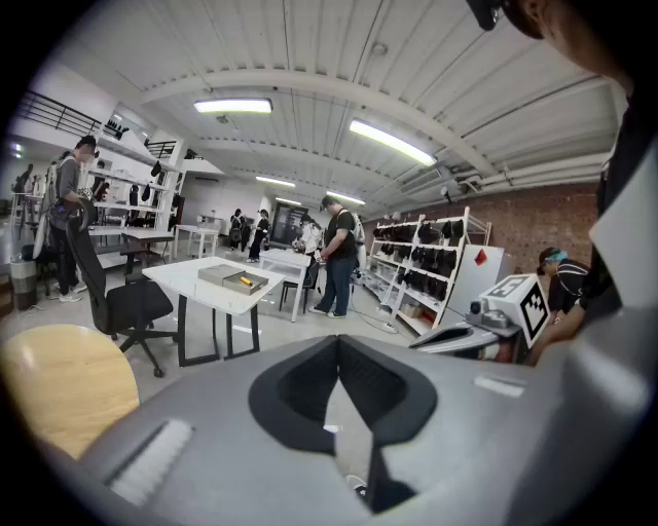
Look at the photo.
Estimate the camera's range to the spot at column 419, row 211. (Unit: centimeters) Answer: approximately 356.0 centimeters
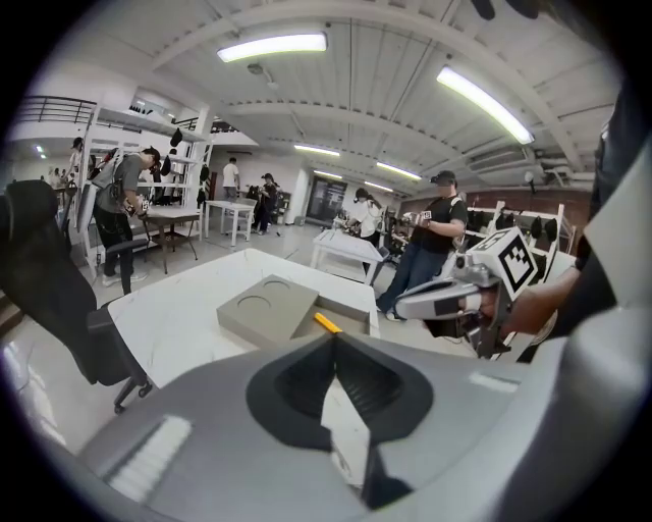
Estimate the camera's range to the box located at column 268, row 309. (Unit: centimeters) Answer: approximately 35.7 centimeters
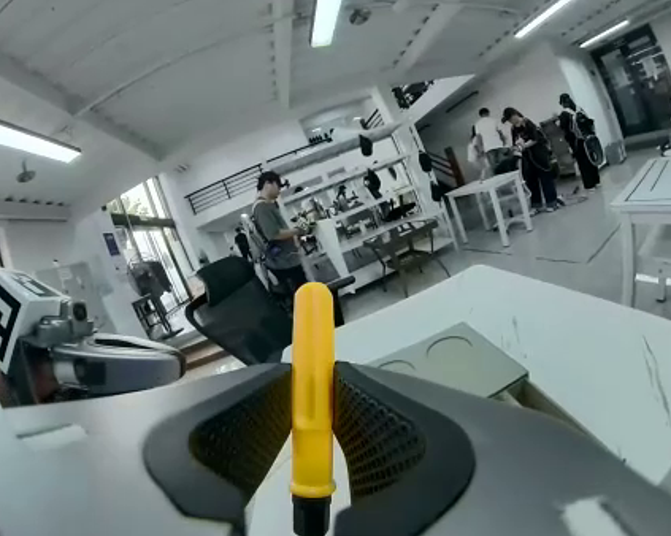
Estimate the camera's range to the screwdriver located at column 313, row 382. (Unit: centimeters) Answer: approximately 10.6 centimeters
